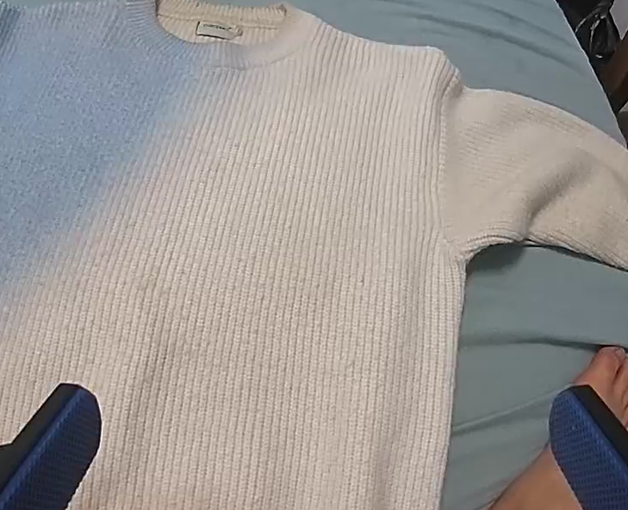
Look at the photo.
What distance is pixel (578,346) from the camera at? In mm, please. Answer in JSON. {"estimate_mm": 370}
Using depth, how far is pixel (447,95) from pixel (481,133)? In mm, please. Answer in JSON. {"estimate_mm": 44}
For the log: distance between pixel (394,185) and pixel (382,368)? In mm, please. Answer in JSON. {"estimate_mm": 143}
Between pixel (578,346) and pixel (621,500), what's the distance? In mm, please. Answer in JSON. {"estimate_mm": 330}
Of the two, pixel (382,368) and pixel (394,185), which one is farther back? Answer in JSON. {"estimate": "pixel (394,185)"}
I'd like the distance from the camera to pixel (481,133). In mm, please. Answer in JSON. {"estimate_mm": 431}
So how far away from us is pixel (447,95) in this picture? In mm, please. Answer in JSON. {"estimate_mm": 430}
